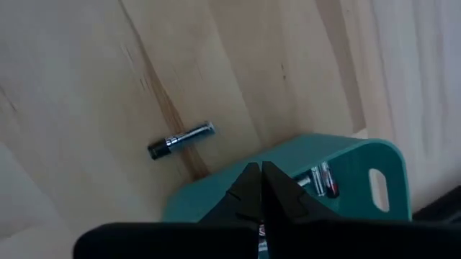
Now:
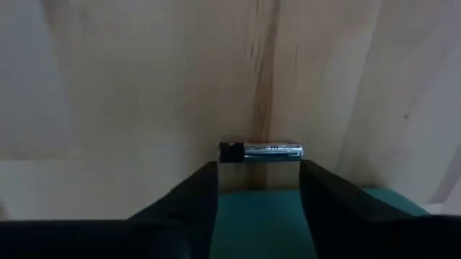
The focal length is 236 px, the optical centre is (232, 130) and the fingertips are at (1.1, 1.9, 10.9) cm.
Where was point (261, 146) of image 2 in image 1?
[180, 135]
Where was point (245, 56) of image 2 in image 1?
[139, 88]
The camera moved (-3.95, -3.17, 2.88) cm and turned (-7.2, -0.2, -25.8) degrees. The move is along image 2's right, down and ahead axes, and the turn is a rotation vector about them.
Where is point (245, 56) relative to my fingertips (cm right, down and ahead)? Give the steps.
Same point in image 1: (139, 88)
Lens distortion: small
Without the rotation = (139, 88) rotated by (7.2, 0.2, 25.8) degrees = (171, 19)
Disparity in x = 171 - 245 = -74 px
Pixels from centre = 171 - 232 = -61 px
Depth = (focal length * move right - pixels from centre * move ahead) / disparity = (236 * (-3.95) - (-61) * 2.88) / (-74) = (-932.2 - (-175.68)) / (-74) = -756.52 / (-74) = 10.2 cm
Right of the camera = (x - centre x) * depth / focal length = (245 - 232) * 10.2 / 236 = 0.6 cm
Down from the camera = (y - centre y) * depth / focal length = (56 - 130) * 10.2 / 236 = -3.2 cm
Offset = (right, down, depth) - fingertips = (0.6, -3.2, 10.2) - (1.1, 1.9, 10.9) = (-0.5, -5.1, -0.7) cm
Between the fingers? no
